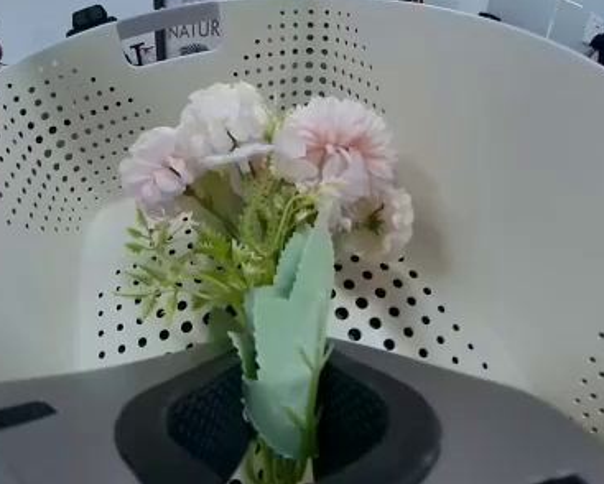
Input: Which is closest to the camera between the point at (104, 172) and the point at (204, 43)? Use a full sentence.
Output: Of the two, the point at (104, 172) and the point at (204, 43), the one nearest the camera is the point at (104, 172).
Input: Which is closest to the camera between the point at (83, 308) and the point at (474, 46)? Use a full sentence.
Output: Of the two, the point at (83, 308) and the point at (474, 46), the one nearest the camera is the point at (474, 46).
Input: Which is closest to the camera between the point at (394, 121) and the point at (507, 176)? Use a full sentence.
Output: Of the two, the point at (394, 121) and the point at (507, 176), the one nearest the camera is the point at (507, 176).
Input: Estimate depth: the point at (417, 280). In cm, please. Use a full sentence.
Output: The camera depth at the point at (417, 280) is 15.4 cm.
Input: Between the point at (83, 308) and the point at (204, 43), what's the distance? In cm, please. Use a full sentence.
Output: The segment joining the point at (83, 308) and the point at (204, 43) has a length of 32.4 cm.
